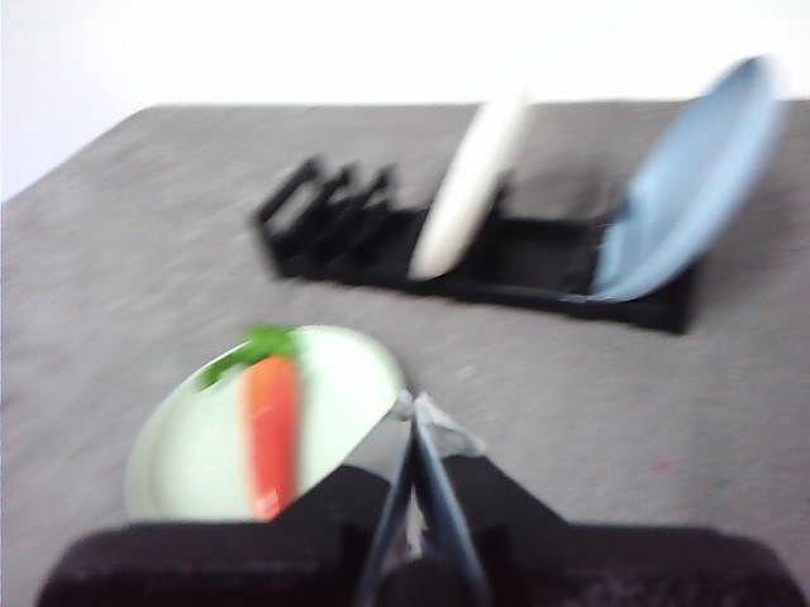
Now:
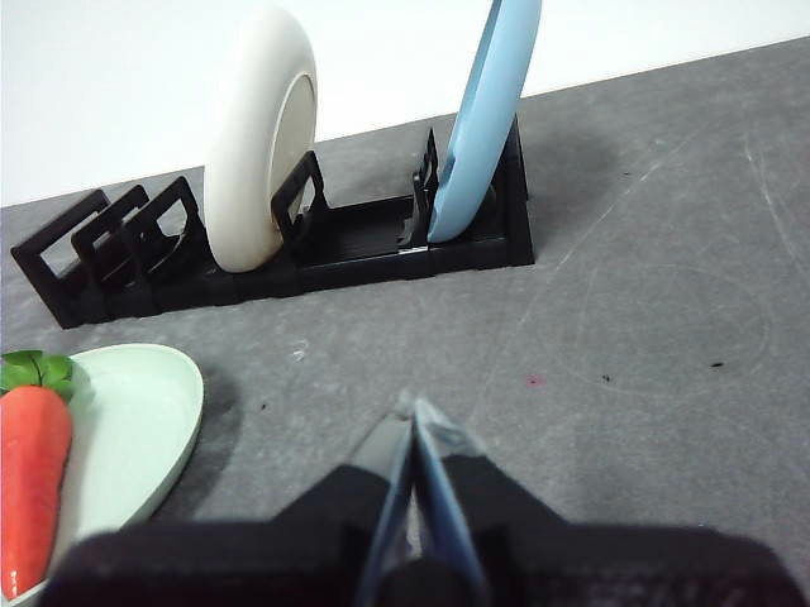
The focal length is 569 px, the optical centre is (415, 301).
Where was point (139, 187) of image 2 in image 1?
[348, 169]
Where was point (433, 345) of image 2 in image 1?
[580, 400]
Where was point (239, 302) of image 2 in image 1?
[423, 295]
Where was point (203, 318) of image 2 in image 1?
[392, 303]
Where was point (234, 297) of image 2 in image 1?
[419, 289]
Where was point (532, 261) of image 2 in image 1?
[681, 332]
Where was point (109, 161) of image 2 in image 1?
[300, 83]
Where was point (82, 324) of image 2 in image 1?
[296, 276]
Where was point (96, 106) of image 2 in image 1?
[298, 33]
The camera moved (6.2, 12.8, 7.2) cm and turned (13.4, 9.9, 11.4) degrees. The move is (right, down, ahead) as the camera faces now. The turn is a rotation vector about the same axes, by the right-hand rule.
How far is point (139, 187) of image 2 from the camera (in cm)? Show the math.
Same point in image 1: (348, 169)
Lens distortion: small
Without the rotation = (348, 169) rotated by (-13.4, -9.9, -11.4) degrees = (236, 327)
Disparity in y = 327 - 187 = 140 px
Pixels from centre = 327 - 301 = 26 px
Depth = (focal length * move down - pixels from centre * move ahead) / disparity = (569 * 12.8 - 26 * 7.2) / 140 = (7283.2 - 187.2) / 140 = 7096 / 140 = 50.7 cm
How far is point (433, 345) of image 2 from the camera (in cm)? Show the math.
Same point in image 1: (580, 400)
Lens distortion: small
Without the rotation = (580, 400) rotated by (-13.4, -9.9, -11.4) degrees = (515, 511)
Disparity in y = 511 - 345 = 166 px
Pixels from centre = 511 - 301 = 210 px
Depth = (focal length * move down - pixels from centre * move ahead) / disparity = (569 * 12.8 - 210 * 7.2) / 166 = (7283.2 - 1512) / 166 = 5771.2 / 166 = 34.8 cm
